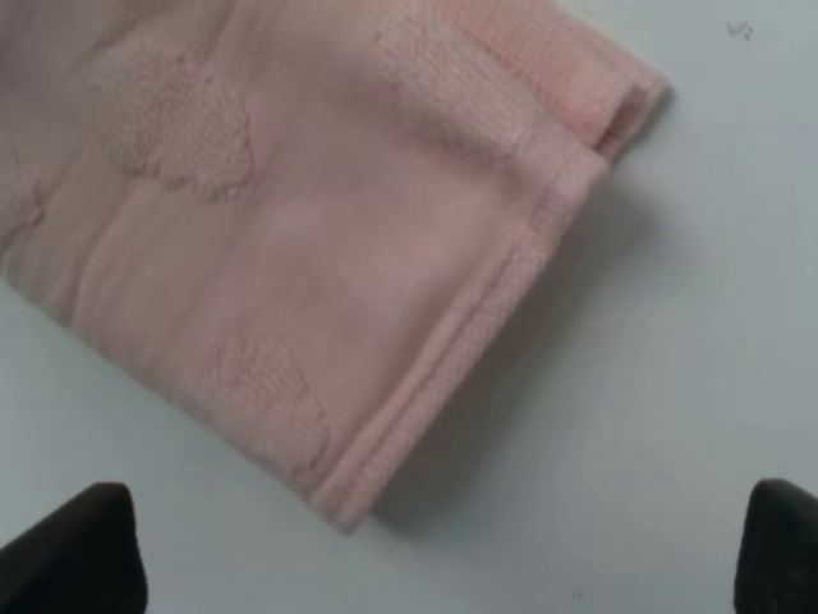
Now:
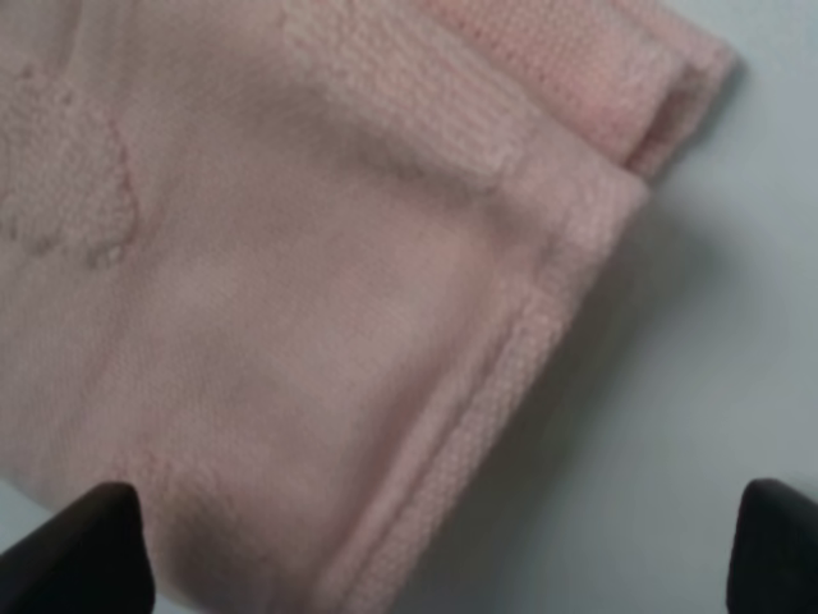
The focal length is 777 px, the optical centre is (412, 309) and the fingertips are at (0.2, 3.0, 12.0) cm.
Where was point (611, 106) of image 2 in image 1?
[585, 111]
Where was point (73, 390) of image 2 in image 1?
[189, 289]
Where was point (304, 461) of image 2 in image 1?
[358, 344]
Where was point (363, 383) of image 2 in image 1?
[406, 289]
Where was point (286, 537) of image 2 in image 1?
[340, 399]
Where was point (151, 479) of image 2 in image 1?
[243, 356]
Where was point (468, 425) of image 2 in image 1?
[477, 322]
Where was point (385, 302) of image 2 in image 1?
[426, 234]
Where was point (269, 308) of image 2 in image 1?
[341, 236]
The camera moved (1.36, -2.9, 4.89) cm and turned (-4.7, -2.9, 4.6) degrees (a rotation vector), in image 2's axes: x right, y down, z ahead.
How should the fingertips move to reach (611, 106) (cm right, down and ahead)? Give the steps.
Same point in image 1: (585, 111)
Lens distortion: small
Corrected for the turn = (585, 111) rotated by (4.7, 2.9, -4.6) degrees = (612, 23)
Disparity in y = 23 - 106 = -83 px
Pixels from centre = 23 - 309 = -286 px
Depth = (focal length · move down - pixels from centre · move ahead) / disparity = (777 · (-2.9) - (-286) · 4.89) / (-83) = (-2253.3 - (-1398.54)) / (-83) = -854.76 / (-83) = 10.3 cm
Right of the camera = (x - centre x) · depth / focal length = (611 - 412) · 10.3 / 777 = 2.6 cm
Down from the camera = (y - centre y) · depth / focal length = (106 - 309) · 10.3 / 777 = -2.7 cm
From the fingertips = (right, down, depth) - fingertips = (2.6, -2.7, 10.3) - (0.2, 3.0, 12.0) = (2.4, -5.7, -1.7) cm
Between the fingers? no
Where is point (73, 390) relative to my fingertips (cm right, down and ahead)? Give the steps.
Same point in image 1: (189, 289)
Lens distortion: small
Corrected for the turn = (189, 289) rotated by (4.7, 2.9, -4.6) degrees = (227, 242)
Disparity in x = 227 - 73 = 154 px
Pixels from centre = 227 - 412 = -185 px
Depth = (focal length · move right - pixels from centre · move ahead) / disparity = (777 · 1.36 - (-185) · 4.89) / 154 = (1056.72 - (-904.65)) / 154 = 1961.37 / 154 = 12.7 cm
Right of the camera = (x - centre x) · depth / focal length = (73 - 412) · 12.7 / 777 = -5.5 cm
Down from the camera = (y - centre y) · depth / focal length = (390 - 309) · 12.7 / 777 = 1.3 cm
From the fingertips = (right, down, depth) - fingertips = (-5.5, 1.3, 12.7) - (0.2, 3.0, 12.0) = (-5.7, -1.7, 0.7) cm
Between the fingers? no
